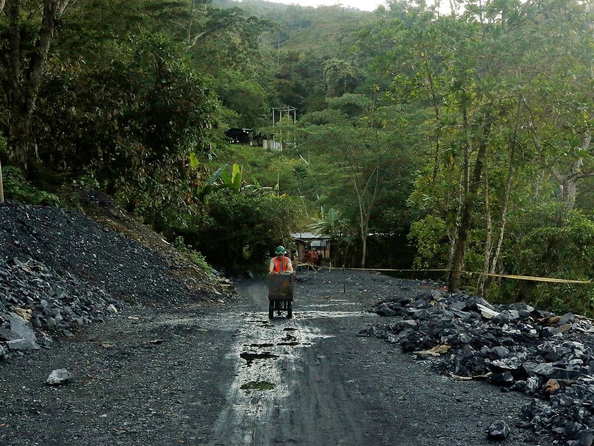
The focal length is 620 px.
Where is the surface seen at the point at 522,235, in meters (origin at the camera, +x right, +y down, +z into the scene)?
(6.85, 0.38, 18.82)

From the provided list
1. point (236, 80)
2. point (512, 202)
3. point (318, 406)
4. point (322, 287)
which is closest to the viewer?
point (318, 406)

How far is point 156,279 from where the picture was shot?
684 inches

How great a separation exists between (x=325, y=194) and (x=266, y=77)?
32.7 metres

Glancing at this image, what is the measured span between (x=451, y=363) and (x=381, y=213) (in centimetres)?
2818

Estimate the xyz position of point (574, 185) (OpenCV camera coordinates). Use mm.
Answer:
(11229, -1505, 25090)

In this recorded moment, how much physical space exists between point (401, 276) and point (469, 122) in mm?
20219

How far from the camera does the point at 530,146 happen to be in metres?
14.6

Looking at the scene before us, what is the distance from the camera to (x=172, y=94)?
68.4 ft

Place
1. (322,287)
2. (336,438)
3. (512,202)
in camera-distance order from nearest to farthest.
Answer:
(336,438)
(512,202)
(322,287)

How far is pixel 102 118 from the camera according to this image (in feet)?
65.3

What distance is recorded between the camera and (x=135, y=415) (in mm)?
5970

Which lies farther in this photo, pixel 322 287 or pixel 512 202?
pixel 322 287

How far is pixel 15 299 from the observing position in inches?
414

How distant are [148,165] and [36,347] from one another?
13762 millimetres

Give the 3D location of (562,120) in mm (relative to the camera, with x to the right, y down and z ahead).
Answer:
(6313, -2438, 14766)

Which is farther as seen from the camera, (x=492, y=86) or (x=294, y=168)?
(x=294, y=168)

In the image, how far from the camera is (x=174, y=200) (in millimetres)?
23853

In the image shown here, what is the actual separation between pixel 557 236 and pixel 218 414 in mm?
13536

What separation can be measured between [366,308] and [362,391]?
9.55m

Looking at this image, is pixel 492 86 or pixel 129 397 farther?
pixel 492 86

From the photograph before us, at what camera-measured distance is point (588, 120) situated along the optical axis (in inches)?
520

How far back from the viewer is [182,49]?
22.4 m
